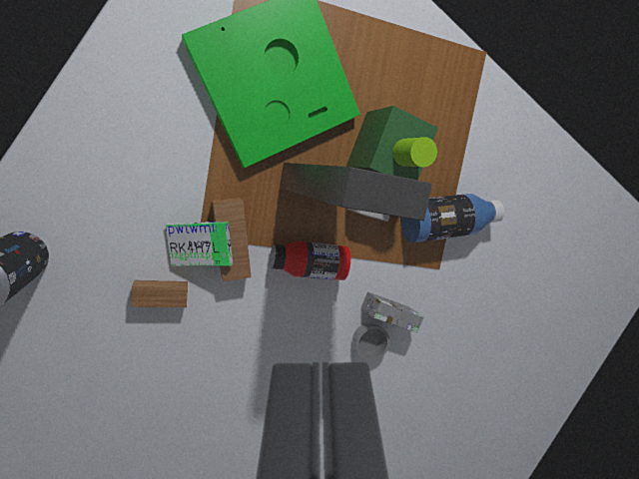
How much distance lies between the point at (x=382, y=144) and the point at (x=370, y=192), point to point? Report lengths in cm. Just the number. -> 18.0
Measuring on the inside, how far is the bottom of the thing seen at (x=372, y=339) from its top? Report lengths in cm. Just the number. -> 1.8
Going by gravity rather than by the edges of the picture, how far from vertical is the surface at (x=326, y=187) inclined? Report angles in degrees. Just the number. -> 0
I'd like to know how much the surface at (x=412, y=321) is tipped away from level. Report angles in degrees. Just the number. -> 0
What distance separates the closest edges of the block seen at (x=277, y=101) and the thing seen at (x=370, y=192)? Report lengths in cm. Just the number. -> 1.5
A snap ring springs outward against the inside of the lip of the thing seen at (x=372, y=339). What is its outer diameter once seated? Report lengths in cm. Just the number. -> 4.2
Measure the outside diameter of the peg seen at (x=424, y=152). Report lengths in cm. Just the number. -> 3.1
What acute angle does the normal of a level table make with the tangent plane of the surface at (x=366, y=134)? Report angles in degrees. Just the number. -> 0
